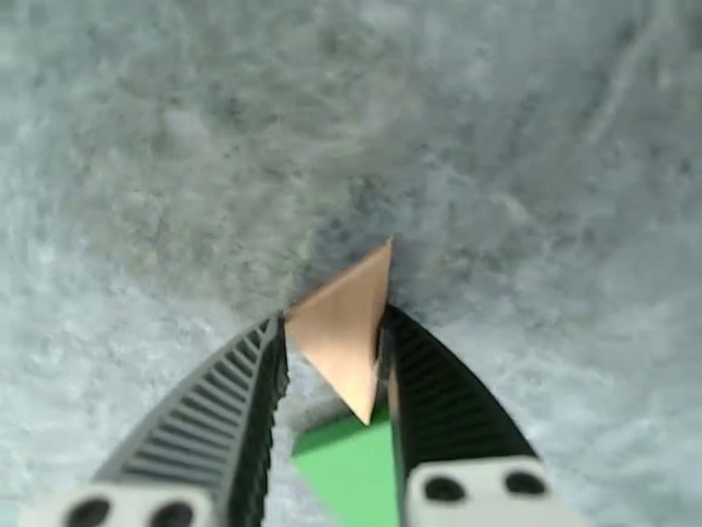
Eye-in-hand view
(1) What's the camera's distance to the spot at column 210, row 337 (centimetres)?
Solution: about 13.1 cm
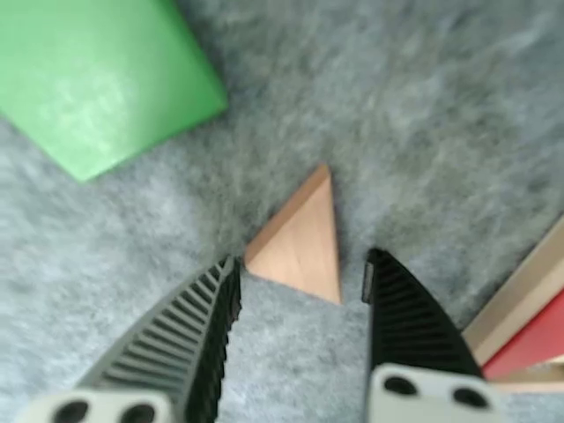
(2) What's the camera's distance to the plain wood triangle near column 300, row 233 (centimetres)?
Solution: about 10.0 cm
